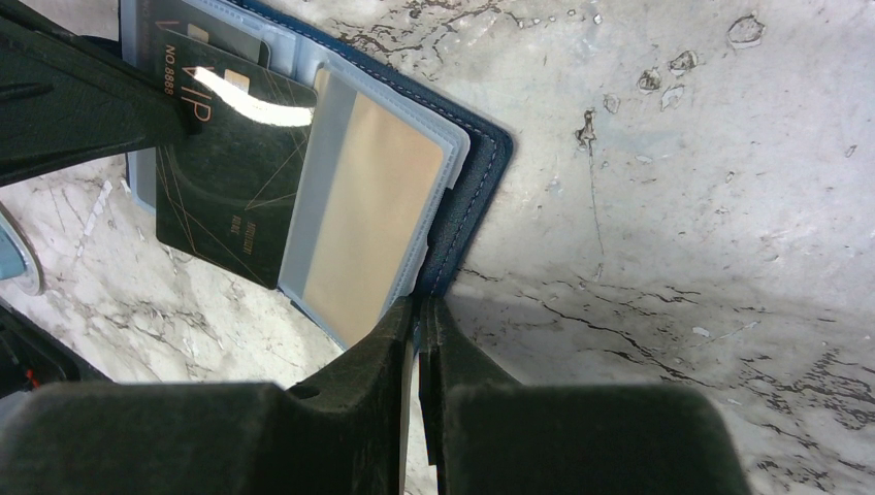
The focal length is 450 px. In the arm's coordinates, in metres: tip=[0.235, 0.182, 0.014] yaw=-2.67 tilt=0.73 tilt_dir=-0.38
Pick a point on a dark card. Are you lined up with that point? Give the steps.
Dark card: at (229, 174)
Spot straight below the gripper: (428, 299)
Error right in the image ≈ -0.074 m
Error up in the image ≈ 0.039 m
Image right, in the arm's axes = (cos(yaw), sin(yaw)) = (cos(-2.67), sin(-2.67)) = (-0.891, -0.454)
Image up, in the arm's axes = (-sin(yaw), cos(yaw)) = (0.454, -0.891)
Move = error right × image right + error up × image up = -0.074 × (-0.891, -0.454) + 0.039 × (0.454, -0.891) = (0.084, -0.001) m
Target = tip + move = (0.235, 0.182) + (0.084, -0.001) = (0.319, 0.181) m
Length of the move = √(0.084² + (-0.001)²) = 0.084 m
Lined up (within 0.02 m)? 0.084 ≥ 0.02, so no
